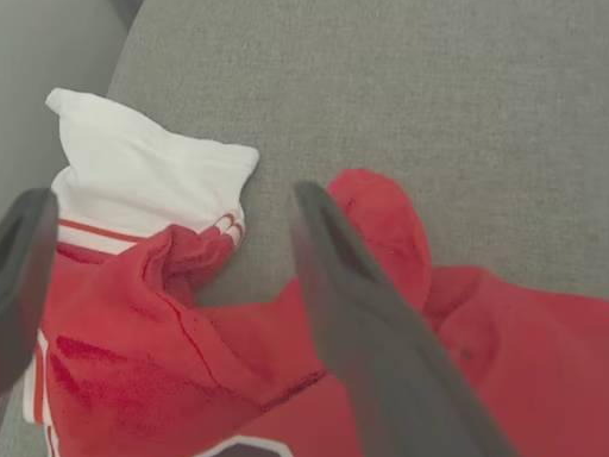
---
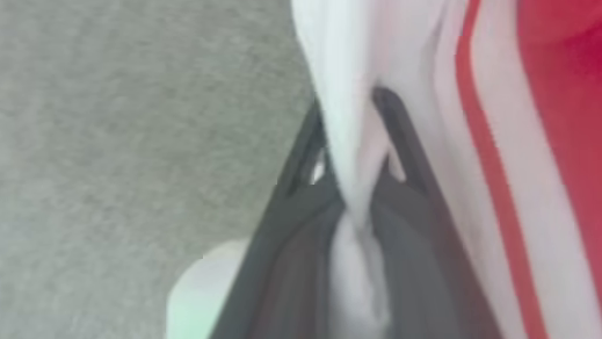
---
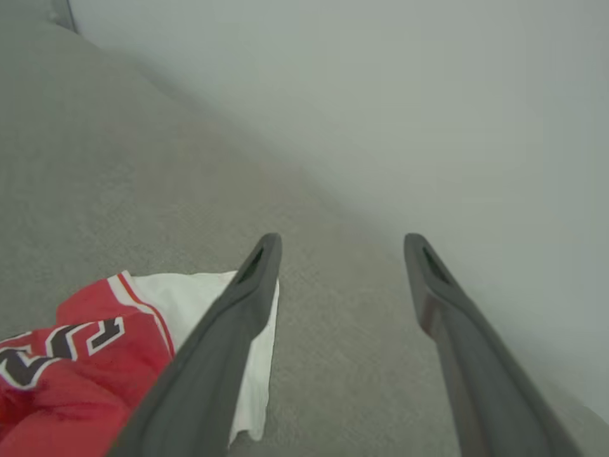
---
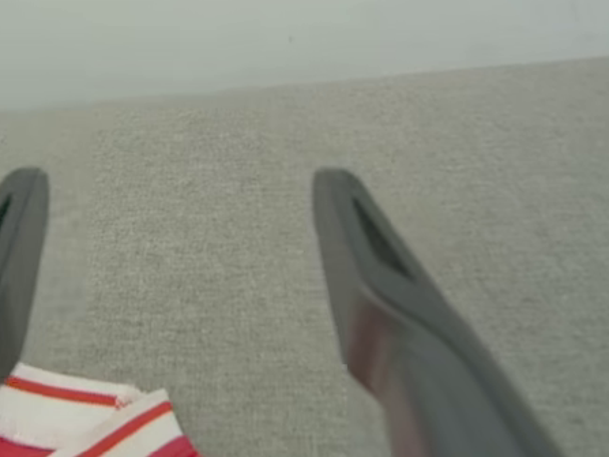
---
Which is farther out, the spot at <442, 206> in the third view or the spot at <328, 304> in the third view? spot at <442, 206> in the third view
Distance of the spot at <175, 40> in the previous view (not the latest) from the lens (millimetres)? 529
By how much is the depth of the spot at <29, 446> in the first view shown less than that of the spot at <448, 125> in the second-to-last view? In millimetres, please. 83
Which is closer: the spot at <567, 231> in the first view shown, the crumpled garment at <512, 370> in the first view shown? crumpled garment at <512, 370> in the first view shown
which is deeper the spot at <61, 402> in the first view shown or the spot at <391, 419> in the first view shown spot at <61, 402> in the first view shown
